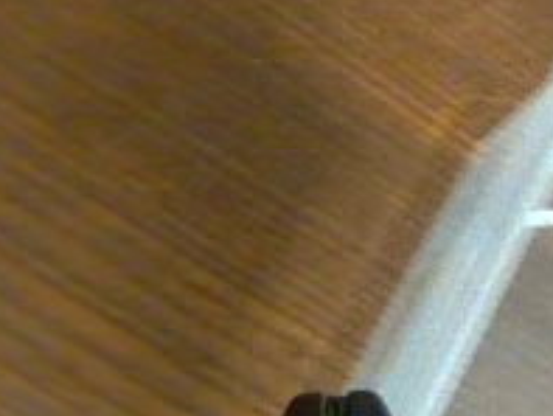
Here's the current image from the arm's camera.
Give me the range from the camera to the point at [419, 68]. Roughly 8.9 in.
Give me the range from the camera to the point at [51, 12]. Roughly 8.7 in.
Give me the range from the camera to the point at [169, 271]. Roughly 8.5 in.
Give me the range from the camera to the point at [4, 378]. Roughly 8.3 in.
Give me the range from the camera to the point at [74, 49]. Roughly 8.7 in.
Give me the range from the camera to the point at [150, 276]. Roughly 8.5 in.
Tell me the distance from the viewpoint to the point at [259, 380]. Depth: 8.4 in.
